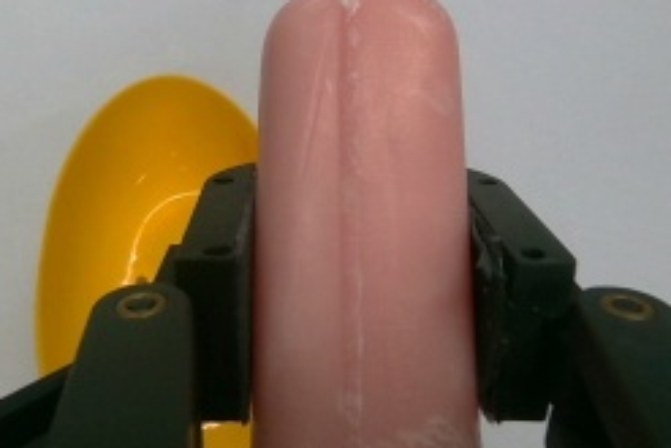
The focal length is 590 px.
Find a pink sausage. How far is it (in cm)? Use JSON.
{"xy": [365, 438], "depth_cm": 7.5}
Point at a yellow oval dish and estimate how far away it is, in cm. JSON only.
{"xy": [169, 134], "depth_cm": 18.2}
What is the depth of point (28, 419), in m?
0.070
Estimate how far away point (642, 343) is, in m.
0.068
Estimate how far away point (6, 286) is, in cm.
21.0
